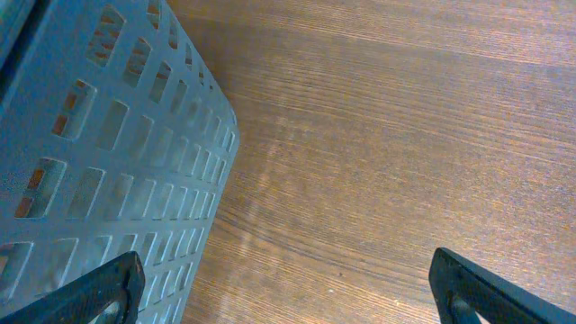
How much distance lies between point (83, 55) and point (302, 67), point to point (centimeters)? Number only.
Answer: 28.6
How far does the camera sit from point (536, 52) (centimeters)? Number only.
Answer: 31.8
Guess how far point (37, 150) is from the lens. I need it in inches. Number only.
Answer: 4.5
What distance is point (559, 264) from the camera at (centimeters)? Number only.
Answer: 27.1
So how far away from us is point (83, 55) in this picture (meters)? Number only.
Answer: 0.120
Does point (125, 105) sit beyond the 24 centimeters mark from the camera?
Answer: No
